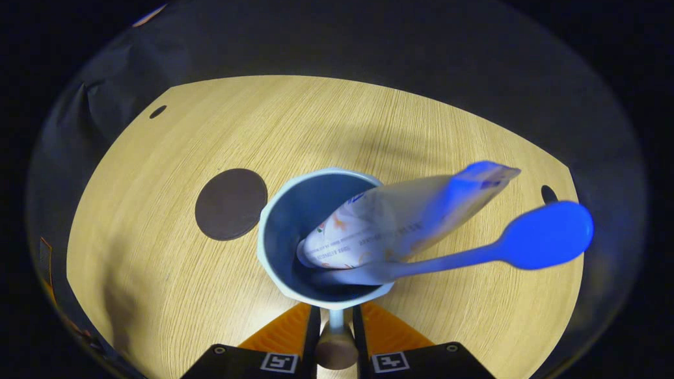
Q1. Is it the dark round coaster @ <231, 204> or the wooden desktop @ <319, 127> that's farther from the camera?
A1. The wooden desktop is further away.

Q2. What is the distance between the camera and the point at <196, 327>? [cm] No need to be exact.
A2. That's 14 centimeters.

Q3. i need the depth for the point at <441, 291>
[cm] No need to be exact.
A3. About 16 centimeters.

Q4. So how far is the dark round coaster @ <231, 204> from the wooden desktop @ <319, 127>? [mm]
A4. That's roughly 155 millimeters.

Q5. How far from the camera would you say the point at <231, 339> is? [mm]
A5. 135 millimeters or so.

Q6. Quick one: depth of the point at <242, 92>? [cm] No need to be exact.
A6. It's 32 centimeters away.

